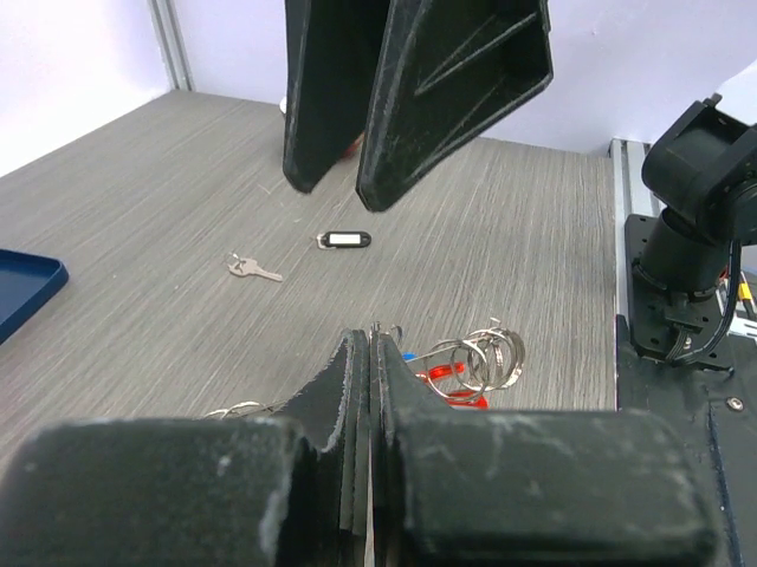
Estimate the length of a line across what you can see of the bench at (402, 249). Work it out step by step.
Real size ~ 53.4 cm
Edge pixels: (66, 286), (613, 226)
Apparent size = sqrt((613 - 66)**2 + (286 - 226)**2) = 550 px
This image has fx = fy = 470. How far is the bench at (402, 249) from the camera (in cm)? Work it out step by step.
Depth = focal length * real size / apparent size = 470 * 53.4 / 550 = 45.6 cm
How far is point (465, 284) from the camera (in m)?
0.417
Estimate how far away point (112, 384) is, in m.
0.332
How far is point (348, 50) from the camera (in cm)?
17.5
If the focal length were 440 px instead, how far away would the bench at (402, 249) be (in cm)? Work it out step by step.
Depth = focal length * real size / apparent size = 440 * 53.4 / 550 = 42.7 cm
